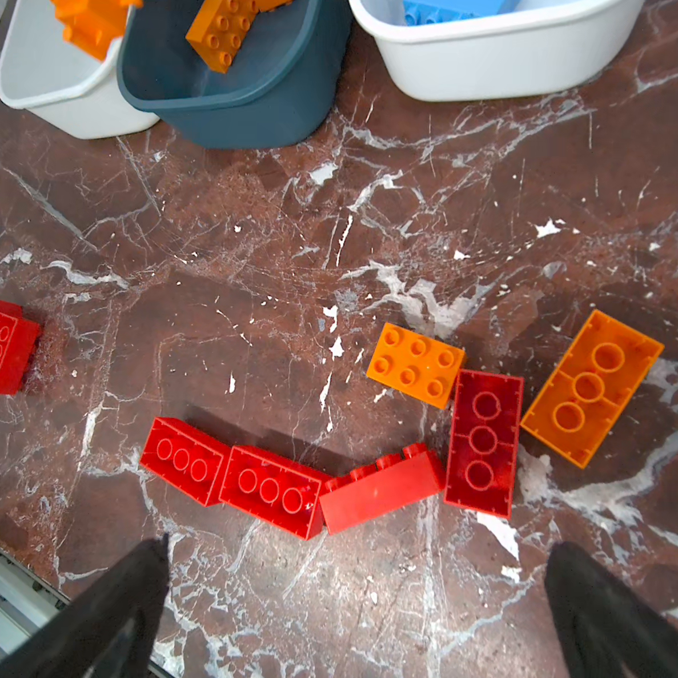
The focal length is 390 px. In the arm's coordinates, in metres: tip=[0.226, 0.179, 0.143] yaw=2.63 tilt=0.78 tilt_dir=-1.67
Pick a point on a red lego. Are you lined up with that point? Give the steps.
Red lego: at (489, 393)
Going straight down, the gripper lands at: (425, 498)
Offset right in the picture: about 0.033 m
Offset up in the picture: about 0.046 m
Picture right, in the arm's axes = (cos(yaw), sin(yaw)) = (cos(2.63), sin(2.63)) = (-0.872, 0.490)
Picture up, in the arm's axes = (-sin(yaw), cos(yaw)) = (-0.490, -0.872)
Move = offset right * picture right + offset up * picture up = 0.033 * (-0.872, 0.490) + 0.046 * (-0.490, -0.872) = (-0.051, -0.024) m
Target = tip + move = (0.226, 0.179) + (-0.051, -0.024) = (0.175, 0.155) m
Distance to move = sqrt((-0.051)^2 + (-0.024)^2) = 0.056 m
Lined up (within 0.02 m)? 0.056 >= 0.02, so no
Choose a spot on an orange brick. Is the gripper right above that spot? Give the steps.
Orange brick: at (596, 379)
Going straight down, the gripper lands at: (425, 498)
Offset right in the picture: about 0.081 m
Offset up in the picture: about 0.051 m
Picture right, in the arm's axes = (cos(yaw), sin(yaw)) = (cos(2.63), sin(2.63)) = (-0.872, 0.490)
Picture up, in the arm's axes = (-sin(yaw), cos(yaw)) = (-0.490, -0.872)
Move = offset right * picture right + offset up * picture up = 0.081 * (-0.872, 0.490) + 0.051 * (-0.490, -0.872) = (-0.096, -0.005) m
Target = tip + move = (0.226, 0.179) + (-0.096, -0.005) = (0.130, 0.174) m
Distance to move = sqrt((-0.096)^2 + (-0.005)^2) = 0.096 m
Lined up (within 0.02 m)? 0.096 >= 0.02, so no
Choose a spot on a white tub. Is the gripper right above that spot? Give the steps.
White tub: at (534, 51)
Going straight down, the gripper lands at: (425, 498)
Offset right in the picture: about 0.070 m
Offset up in the picture: about 0.208 m
Picture right, in the arm's axes = (cos(yaw), sin(yaw)) = (cos(2.63), sin(2.63)) = (-0.872, 0.490)
Picture up, in the arm's axes = (-sin(yaw), cos(yaw)) = (-0.490, -0.872)
Move = offset right * picture right + offset up * picture up = 0.070 * (-0.872, 0.490) + 0.208 * (-0.490, -0.872) = (-0.163, -0.147) m
Target = tip + move = (0.226, 0.179) + (-0.163, -0.147) = (0.063, 0.032) m
Distance to move = sqrt((-0.163)^2 + (-0.147)^2) = 0.219 m
Lined up (within 0.02 m)? 0.219 >= 0.02, so no
